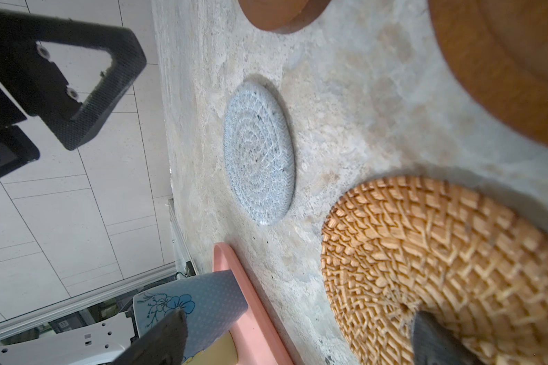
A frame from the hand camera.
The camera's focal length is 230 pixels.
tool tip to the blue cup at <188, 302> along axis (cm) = 11
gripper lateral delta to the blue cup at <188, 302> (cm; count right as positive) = -10
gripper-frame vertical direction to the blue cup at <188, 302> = down
